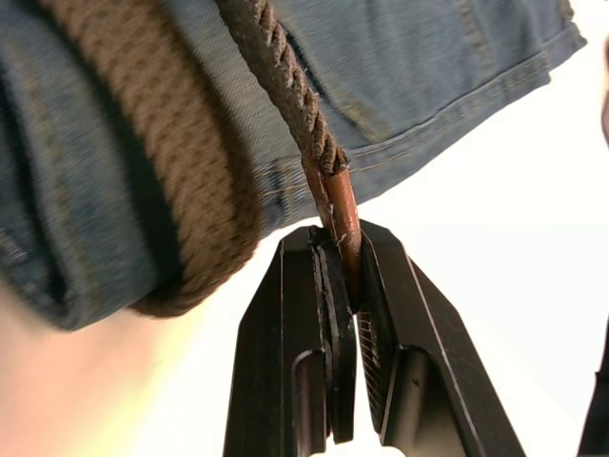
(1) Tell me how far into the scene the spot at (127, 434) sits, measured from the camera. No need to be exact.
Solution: ~12 cm.
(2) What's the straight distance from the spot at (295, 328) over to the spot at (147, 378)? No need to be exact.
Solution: ~8 cm.
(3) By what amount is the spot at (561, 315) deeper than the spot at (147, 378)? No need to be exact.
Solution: ~22 cm.
